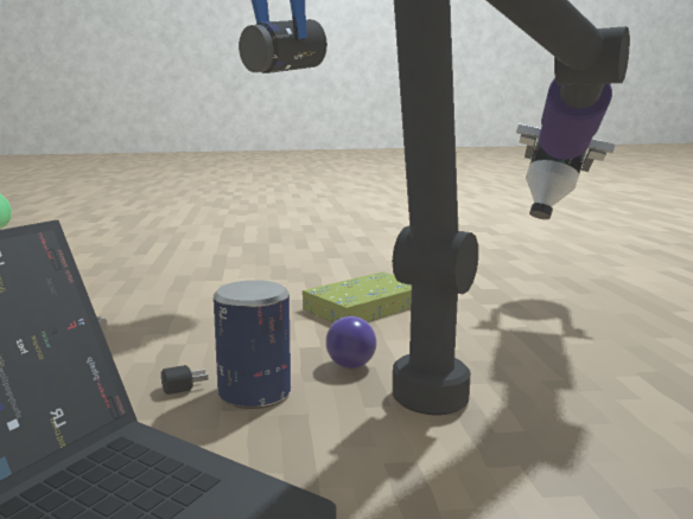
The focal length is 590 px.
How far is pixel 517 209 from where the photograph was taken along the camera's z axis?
1.690 metres

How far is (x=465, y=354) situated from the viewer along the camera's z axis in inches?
27.79

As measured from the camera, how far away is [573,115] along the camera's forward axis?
0.710 metres

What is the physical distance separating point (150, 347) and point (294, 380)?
20.1cm

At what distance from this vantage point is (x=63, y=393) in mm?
474

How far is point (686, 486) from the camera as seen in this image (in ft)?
1.554

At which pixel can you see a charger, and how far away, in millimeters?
(180,378), 589 millimeters

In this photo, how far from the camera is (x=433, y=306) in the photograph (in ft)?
1.816

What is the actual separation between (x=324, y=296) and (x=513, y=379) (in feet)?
0.911

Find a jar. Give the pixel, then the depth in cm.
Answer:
(281,46), 78.8 cm

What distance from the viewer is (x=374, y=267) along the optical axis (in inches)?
42.54

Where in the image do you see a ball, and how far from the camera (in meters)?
[350, 341], 0.634 meters

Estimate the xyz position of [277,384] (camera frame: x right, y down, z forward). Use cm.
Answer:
(-6.7, 12.1, 57.1)

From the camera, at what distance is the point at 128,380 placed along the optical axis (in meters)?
0.621

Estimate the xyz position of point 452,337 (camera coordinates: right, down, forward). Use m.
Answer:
(0.099, 0.073, 0.569)

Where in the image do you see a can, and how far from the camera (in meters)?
[253,343], 0.549 meters

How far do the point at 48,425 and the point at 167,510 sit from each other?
13.1 cm
